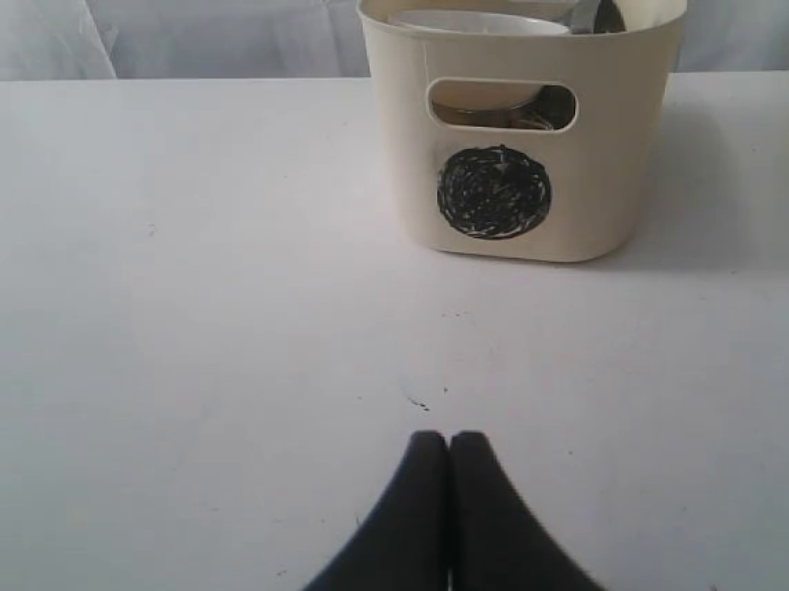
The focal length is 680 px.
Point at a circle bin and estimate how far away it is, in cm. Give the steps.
Location: (531, 193)
Edges: (381, 130), (654, 130)
Apparent size = 654 - 381 = 273 px
Actual size: about 15.3 cm
Distance from the camera = focal length * actual size / apparent size = 680 * 15.3 / 273 = 38.1 cm
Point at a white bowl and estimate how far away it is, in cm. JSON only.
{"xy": [464, 95], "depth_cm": 37.3}
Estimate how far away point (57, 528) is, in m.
0.289
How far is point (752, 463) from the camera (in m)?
0.299
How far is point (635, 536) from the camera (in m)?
0.273
